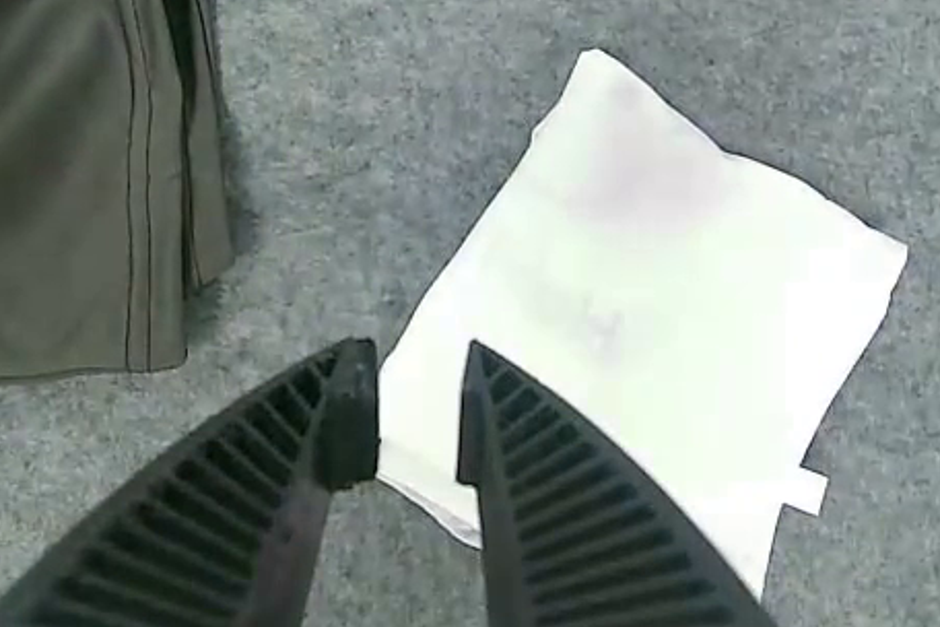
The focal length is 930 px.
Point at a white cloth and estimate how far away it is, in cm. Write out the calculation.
Pixel: (666, 279)
Edges: (459, 249), (823, 483)
Size in the image = √((823 - 459)² + (483 - 249)²) = 433 px
True size ≈ 15.0 cm
Distance from the camera = focal length · true size / size in the image = 930 · 15.0 / 433 = 32.2 cm
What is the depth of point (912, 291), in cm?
36.8
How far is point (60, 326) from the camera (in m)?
0.305
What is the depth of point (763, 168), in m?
0.353
